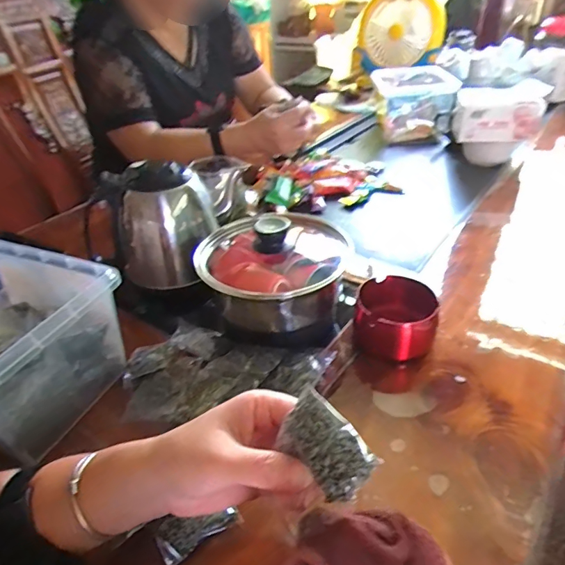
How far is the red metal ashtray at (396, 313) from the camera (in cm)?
46.5
